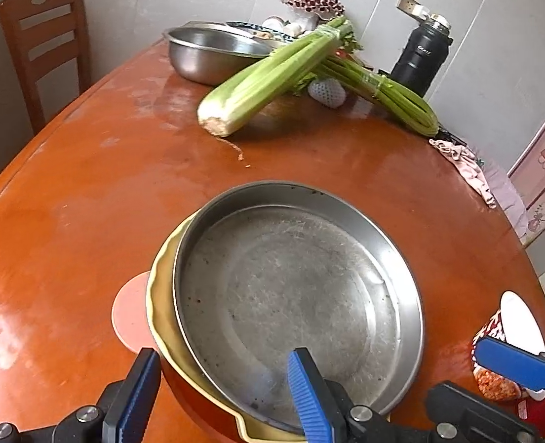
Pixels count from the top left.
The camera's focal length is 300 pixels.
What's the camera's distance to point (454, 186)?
~49 centimeters
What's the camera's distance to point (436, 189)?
~43 centimeters
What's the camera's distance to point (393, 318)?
~16 centimeters
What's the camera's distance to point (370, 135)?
~47 centimeters
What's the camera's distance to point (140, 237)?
~19 centimeters
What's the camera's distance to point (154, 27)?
~87 centimeters
